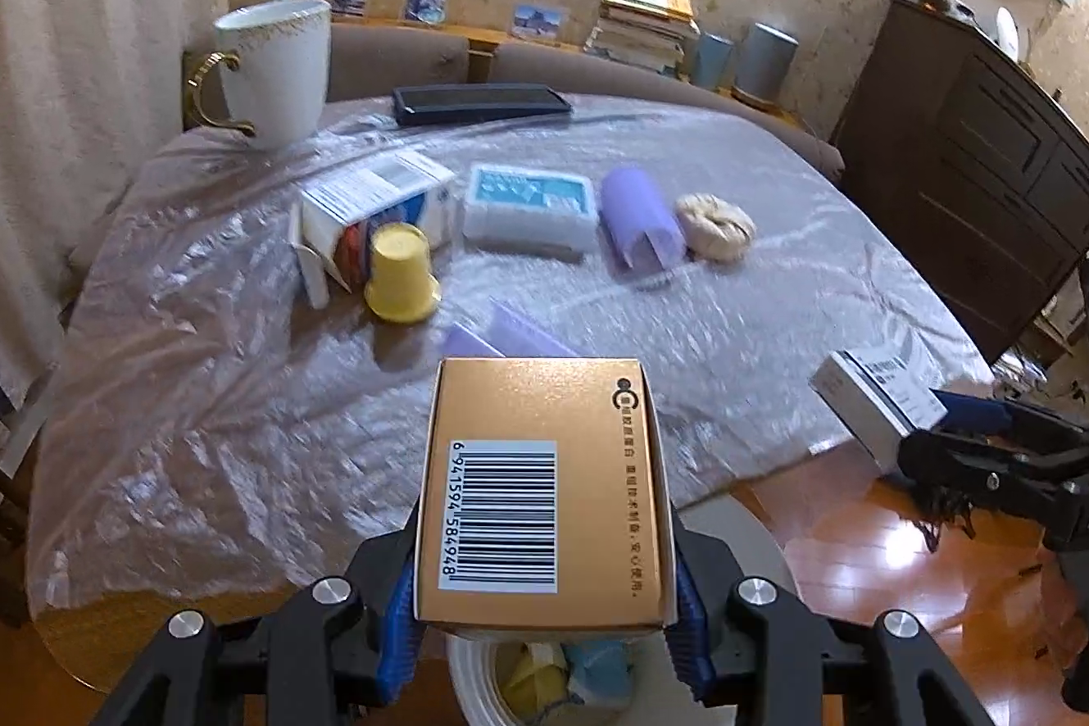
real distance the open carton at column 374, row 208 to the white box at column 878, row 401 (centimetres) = 23.3
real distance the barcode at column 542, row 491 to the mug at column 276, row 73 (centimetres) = 35.1
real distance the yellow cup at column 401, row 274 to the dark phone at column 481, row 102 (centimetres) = 25.6
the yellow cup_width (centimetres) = 2.9
